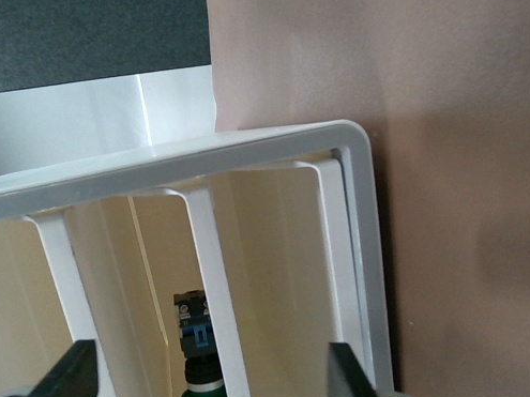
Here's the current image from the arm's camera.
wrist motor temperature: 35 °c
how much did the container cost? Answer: i can't tell what it cost from a photo.
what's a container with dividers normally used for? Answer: it's normally used for storing things and keeping them sorted into separate sections.
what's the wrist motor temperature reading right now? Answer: the wrist motor is reading 35 °c.
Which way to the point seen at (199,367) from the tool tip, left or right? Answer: left
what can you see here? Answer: a pale container with a grey rim and white dividers, a black and blue thing with a green base inside it, a brown surface, a dark grey patch and two dark gripper fingertips.
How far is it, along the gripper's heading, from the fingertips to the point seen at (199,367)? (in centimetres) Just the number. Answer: 12
